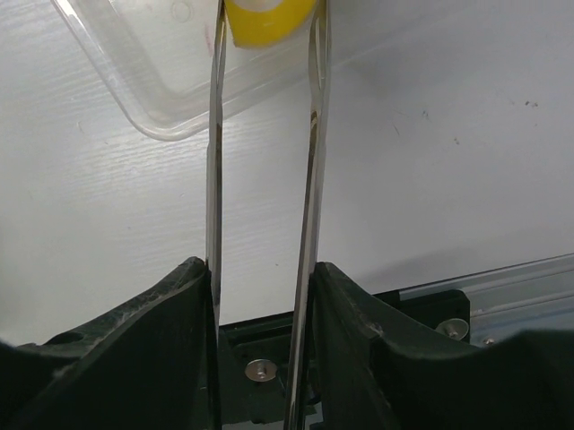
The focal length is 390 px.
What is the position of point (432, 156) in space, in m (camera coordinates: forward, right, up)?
(0.257, 0.095, 0.038)

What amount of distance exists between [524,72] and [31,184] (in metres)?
0.315

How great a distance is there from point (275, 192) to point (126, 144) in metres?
0.101

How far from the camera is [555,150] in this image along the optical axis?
26.3cm

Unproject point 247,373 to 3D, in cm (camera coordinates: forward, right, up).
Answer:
(34.8, -3.6, -14.3)

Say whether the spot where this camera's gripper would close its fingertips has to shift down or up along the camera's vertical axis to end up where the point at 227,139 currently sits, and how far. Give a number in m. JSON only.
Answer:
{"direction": "up", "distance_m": 0.065}

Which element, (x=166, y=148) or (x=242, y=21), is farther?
(x=166, y=148)

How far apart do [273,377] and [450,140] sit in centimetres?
25.0

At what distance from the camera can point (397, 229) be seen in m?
0.286

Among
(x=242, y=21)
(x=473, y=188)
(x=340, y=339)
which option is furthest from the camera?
(x=473, y=188)

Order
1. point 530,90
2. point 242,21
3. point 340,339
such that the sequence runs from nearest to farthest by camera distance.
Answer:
point 340,339 < point 242,21 < point 530,90

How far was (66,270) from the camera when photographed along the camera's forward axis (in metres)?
0.284

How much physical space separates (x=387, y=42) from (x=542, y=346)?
216 mm

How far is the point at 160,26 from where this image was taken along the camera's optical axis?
20.4 cm

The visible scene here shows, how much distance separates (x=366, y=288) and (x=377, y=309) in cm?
23.1

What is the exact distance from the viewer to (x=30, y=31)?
20.0 centimetres

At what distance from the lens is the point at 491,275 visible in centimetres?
31.6

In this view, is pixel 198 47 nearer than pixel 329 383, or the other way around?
pixel 329 383

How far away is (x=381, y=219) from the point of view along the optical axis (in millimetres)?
280

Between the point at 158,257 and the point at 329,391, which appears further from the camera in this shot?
the point at 158,257

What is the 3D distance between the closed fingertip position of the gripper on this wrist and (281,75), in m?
0.123

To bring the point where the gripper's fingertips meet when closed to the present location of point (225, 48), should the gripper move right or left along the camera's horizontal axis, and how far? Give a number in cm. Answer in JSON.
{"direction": "left", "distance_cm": 2.4}

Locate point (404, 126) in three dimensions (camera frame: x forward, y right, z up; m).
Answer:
(0.245, 0.073, 0.055)

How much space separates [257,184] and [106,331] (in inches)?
7.63

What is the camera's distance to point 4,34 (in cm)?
19.9

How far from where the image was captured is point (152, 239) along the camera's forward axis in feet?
0.906

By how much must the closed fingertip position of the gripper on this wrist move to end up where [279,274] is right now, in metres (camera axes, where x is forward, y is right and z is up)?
(0.152, 0.004, -0.029)
